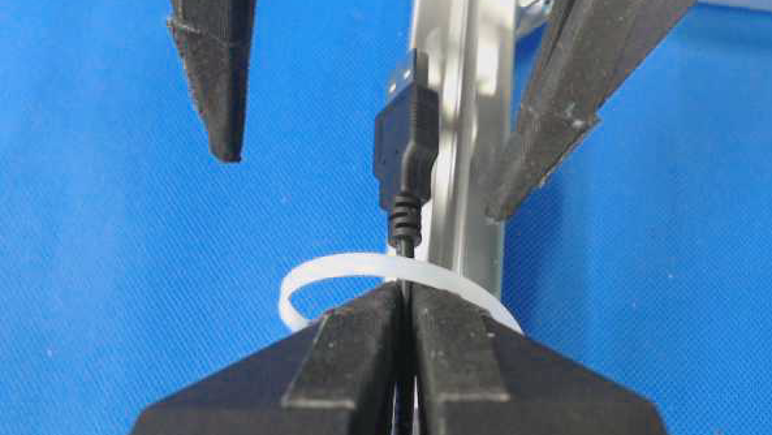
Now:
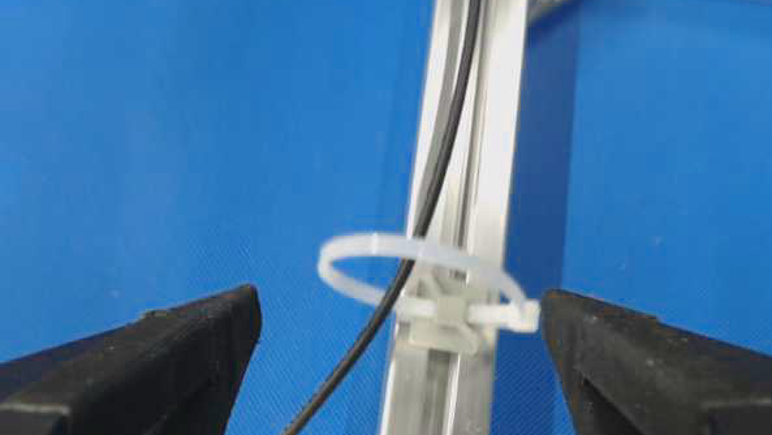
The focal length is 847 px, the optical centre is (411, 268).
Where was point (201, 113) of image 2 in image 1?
[152, 143]
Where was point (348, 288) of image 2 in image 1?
hidden
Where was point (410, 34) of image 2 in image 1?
[386, 53]
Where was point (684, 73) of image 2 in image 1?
[689, 89]
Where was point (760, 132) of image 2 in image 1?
out of view
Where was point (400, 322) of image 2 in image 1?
hidden
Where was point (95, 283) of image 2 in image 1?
[28, 337]
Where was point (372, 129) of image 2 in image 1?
[345, 157]
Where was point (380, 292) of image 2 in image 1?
hidden
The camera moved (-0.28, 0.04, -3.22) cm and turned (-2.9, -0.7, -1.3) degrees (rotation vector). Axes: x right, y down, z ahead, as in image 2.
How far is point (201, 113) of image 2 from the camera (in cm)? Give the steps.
In image 1: (152, 143)
Lens distortion: small
Without the rotation = (152, 143) rotated by (2.9, 0.7, 1.3) degrees = (164, 94)
Parallax in x = 164 - 201 = -37 px
Pixels from centre = 164 - 411 = -247 px
Depth = (focal length · move right - pixels from centre · move ahead) / parallax = (847 · (-0.28) - (-247) · (-3.22)) / (-37) = (-237.16 - 795.34) / (-37) = -1032.5 / (-37) = 27.9 cm
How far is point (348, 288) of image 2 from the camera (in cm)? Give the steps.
In image 1: hidden, so can't triangulate
Depth by eye ≈ 21.6 cm
